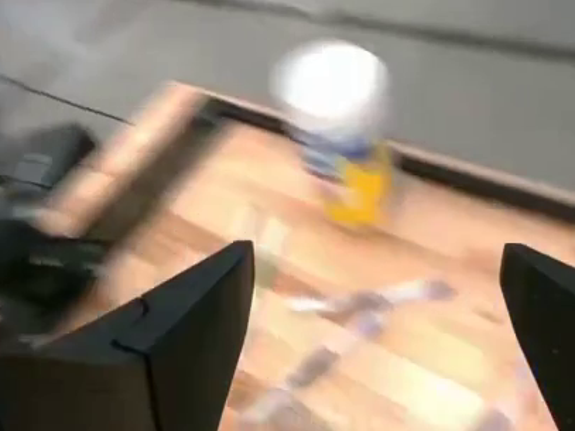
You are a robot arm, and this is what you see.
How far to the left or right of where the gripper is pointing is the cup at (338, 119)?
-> Left: 0.9 cm.
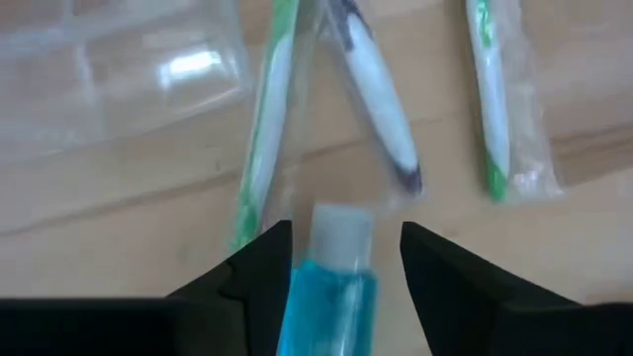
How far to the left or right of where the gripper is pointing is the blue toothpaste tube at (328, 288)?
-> Left: 0.7 cm.
